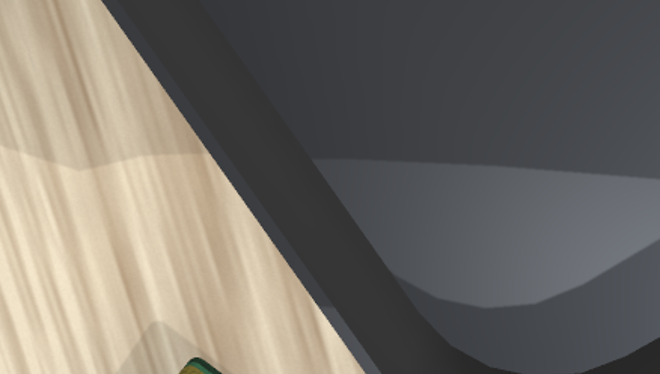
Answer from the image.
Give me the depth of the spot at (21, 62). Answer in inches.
10.7
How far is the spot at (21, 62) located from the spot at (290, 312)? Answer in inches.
4.0
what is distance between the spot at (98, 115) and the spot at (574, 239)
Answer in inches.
5.2
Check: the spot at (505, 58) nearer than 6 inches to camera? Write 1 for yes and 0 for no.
0
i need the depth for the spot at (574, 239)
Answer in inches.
10.1
